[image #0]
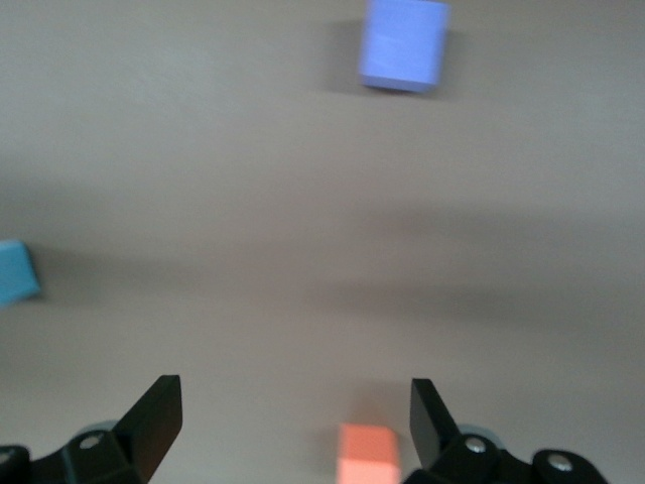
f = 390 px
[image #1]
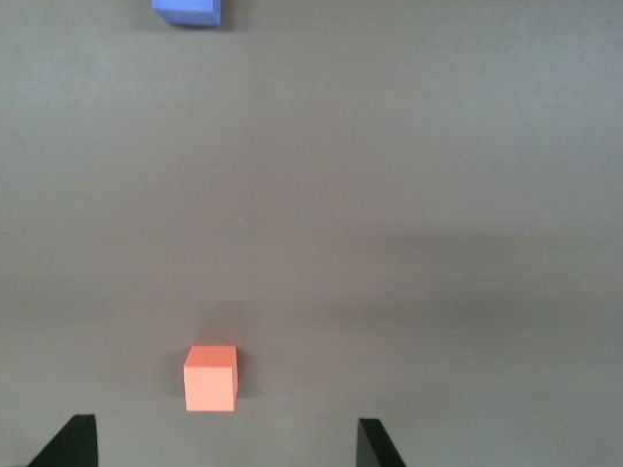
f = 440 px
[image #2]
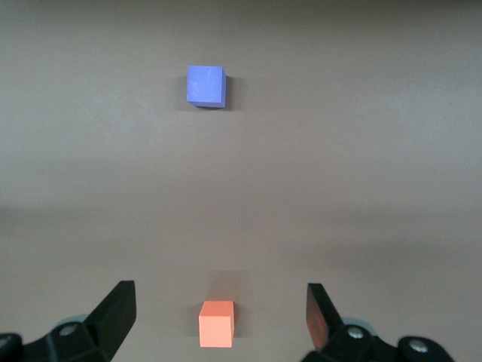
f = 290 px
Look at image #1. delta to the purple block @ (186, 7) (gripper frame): 5.7 cm to the left, then 27.6 cm up, then 29.2 cm forward
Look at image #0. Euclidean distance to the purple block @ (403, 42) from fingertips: 27.4 cm
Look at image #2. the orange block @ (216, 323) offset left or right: 3.6 cm to the left
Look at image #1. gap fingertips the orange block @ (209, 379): 39.9 cm
